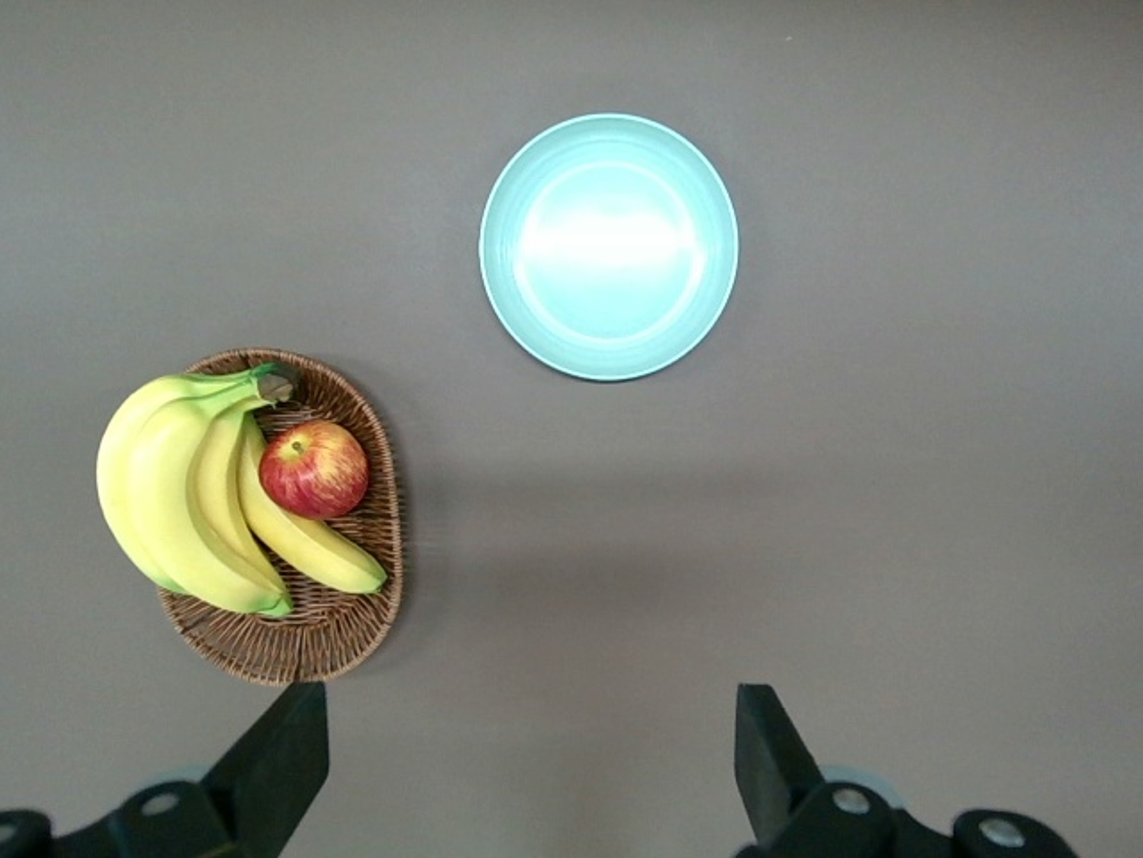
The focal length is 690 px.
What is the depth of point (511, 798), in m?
0.621
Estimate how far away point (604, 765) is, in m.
0.616
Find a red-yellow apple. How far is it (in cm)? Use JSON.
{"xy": [315, 465], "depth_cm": 50.4}
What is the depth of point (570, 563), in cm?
58.9
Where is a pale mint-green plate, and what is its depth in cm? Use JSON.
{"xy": [609, 231], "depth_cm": 54.0}
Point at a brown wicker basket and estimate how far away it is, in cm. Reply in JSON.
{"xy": [331, 630], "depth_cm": 58.2}
